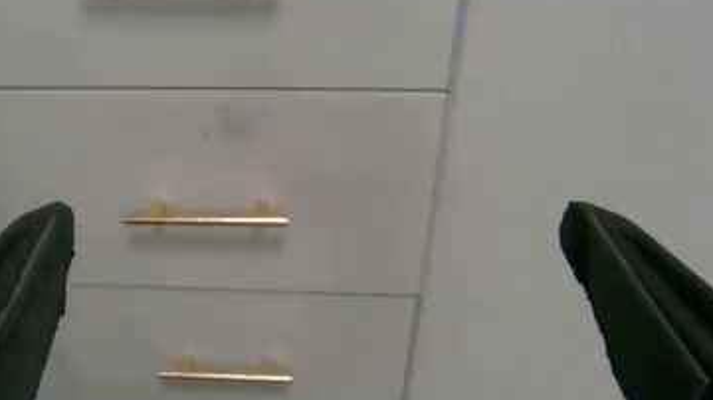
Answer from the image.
- Is point [173, 193] farther from the camera than point [173, 16], or is it the other way around?
= point [173, 193]
- need distance point [288, 113] to the stacked drawers @ [208, 177]
Use cm.
= 10.0
- What's the distance from my viewpoint to point [86, 175] (cm)?
= 58.3
- How far is the stacked drawers @ [208, 177] from me, looking through this camera (cm)?
= 59.1
- what's the real distance point [173, 16] to point [468, 379]
Use cm.
= 53.6
- From this vantage point, how far off is point [115, 179] (cm)?
= 58.7
- Kindly provide the distance between point [173, 193] and point [86, 175]. Use cm.
= 8.3
